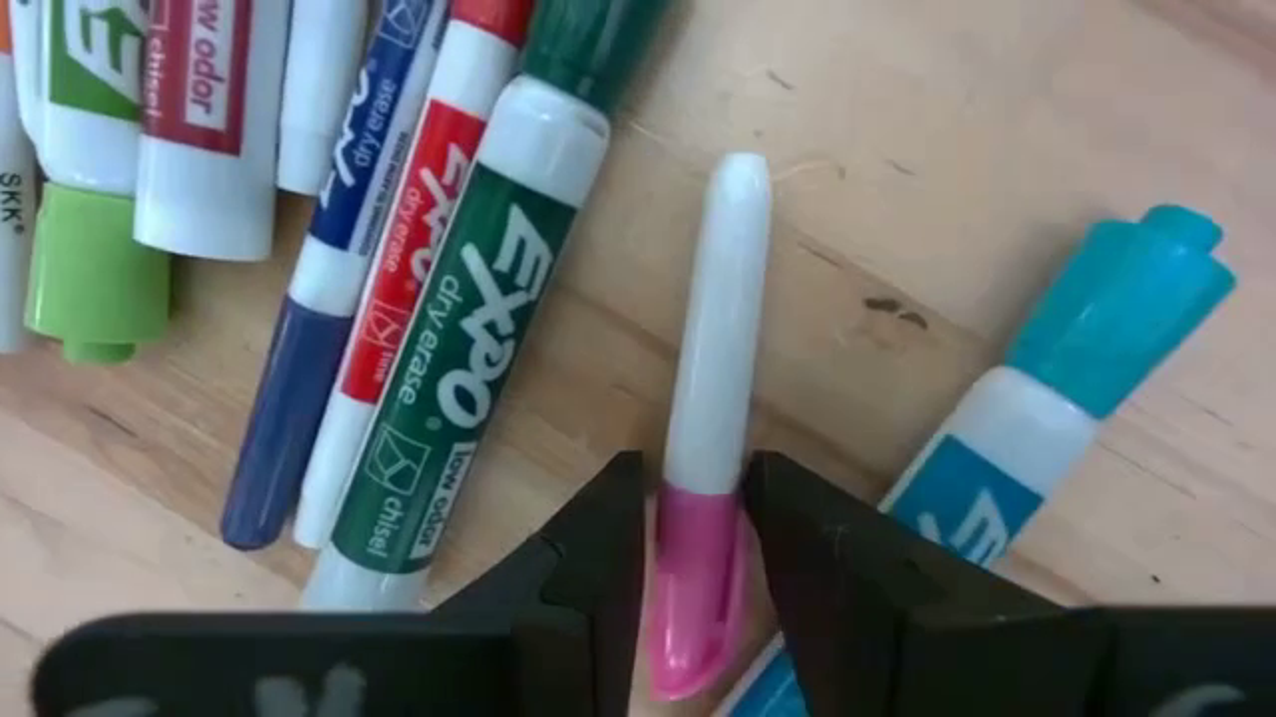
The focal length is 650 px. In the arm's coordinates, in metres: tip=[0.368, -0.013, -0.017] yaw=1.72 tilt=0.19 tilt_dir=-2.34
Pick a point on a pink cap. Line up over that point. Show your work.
Pink cap: pixel (698, 578)
Where the gripper would land: (703, 470)
Gap right in the picture ≈ 0.000 m
Gap up in the picture ≈ -0.013 m
Picture right, in the arm's axes = (cos(yaw), sin(yaw)) = (cos(1.72), sin(1.72)) = (-0.149, 0.989)
Picture up, in the arm's axes = (-sin(yaw), cos(yaw)) = (-0.989, -0.149)
Move = gap right × picture right + gap up × picture up = 0.000 × (-0.149, 0.989) + (-0.013) × (-0.989, -0.149) = (0.013, 0.002) m
Target = tip + move = (0.368, -0.013) + (0.013, 0.002) = (0.381, -0.011) m
Distance to move = √(0.013² + 0.002²) = 0.013 m
Lined up to begin with (within 0.02 m)? 0.013 < 0.02, so yes
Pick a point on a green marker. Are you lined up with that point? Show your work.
Green marker: pixel (469, 359)
Where the gripper would land: (703, 470)
Gap right in the picture ≈ -0.033 m
Gap up in the picture ≈ 0.021 m
Picture right, in the arm's axes = (cos(yaw), sin(yaw)) = (cos(1.72), sin(1.72)) = (-0.149, 0.989)
Picture up, in the arm's axes = (-sin(yaw), cos(yaw)) = (-0.989, -0.149)
Move = gap right × picture right + gap up × picture up = -0.033 × (-0.149, 0.989) + 0.021 × (-0.989, -0.149) = (-0.016, -0.036) m
Target = tip + move = (0.368, -0.013) + (-0.016, -0.036) = (0.352, -0.049) m
Distance to move = √((-0.016)² + (-0.036)²) = 0.039 m
Lined up (within 0.02 m)? 0.039 ≥ 0.02, so no
